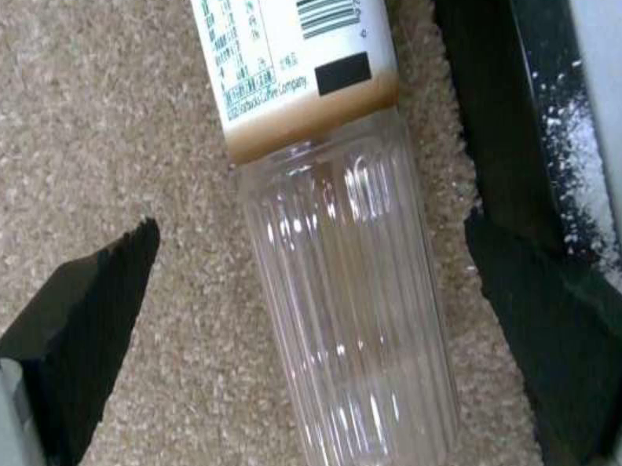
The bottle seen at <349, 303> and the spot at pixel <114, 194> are 0.10 m apart.
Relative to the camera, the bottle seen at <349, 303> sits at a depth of 0.11 m.
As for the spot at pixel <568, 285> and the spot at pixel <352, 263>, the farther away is the spot at pixel <352, 263>.
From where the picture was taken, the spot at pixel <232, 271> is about 0.16 m away.
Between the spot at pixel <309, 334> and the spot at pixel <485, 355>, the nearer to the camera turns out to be the spot at pixel <309, 334>.
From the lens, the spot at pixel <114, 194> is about 0.15 m away.
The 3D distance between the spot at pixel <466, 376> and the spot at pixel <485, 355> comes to 0.01 m.
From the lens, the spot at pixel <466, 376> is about 0.16 m away.
